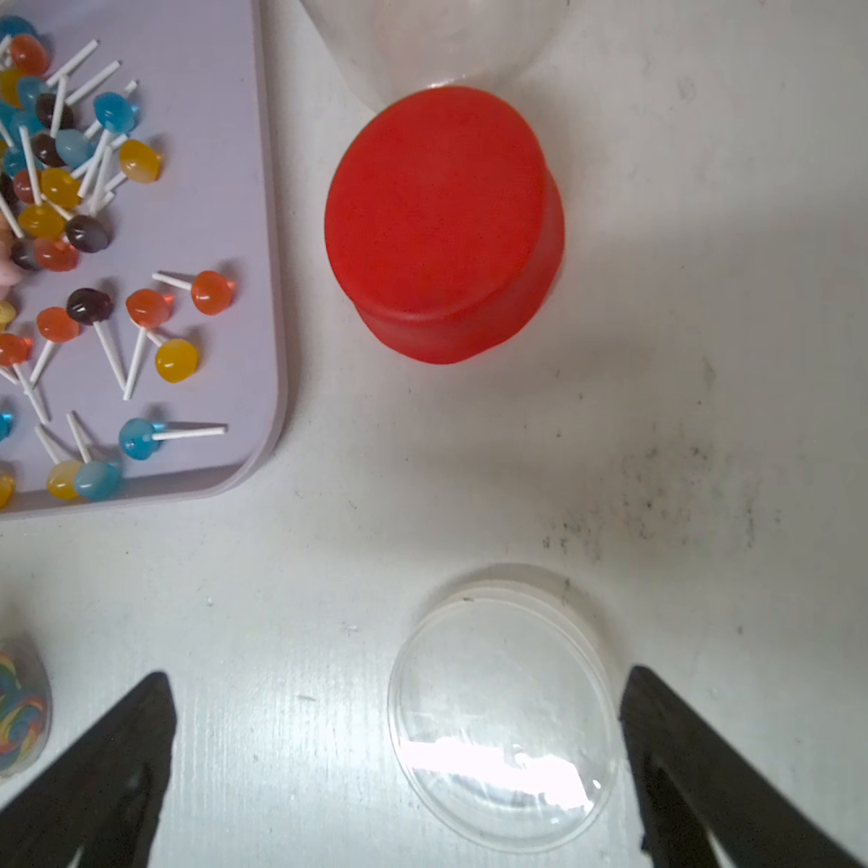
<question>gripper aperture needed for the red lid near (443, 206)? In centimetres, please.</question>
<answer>approx. 6.2 cm</answer>
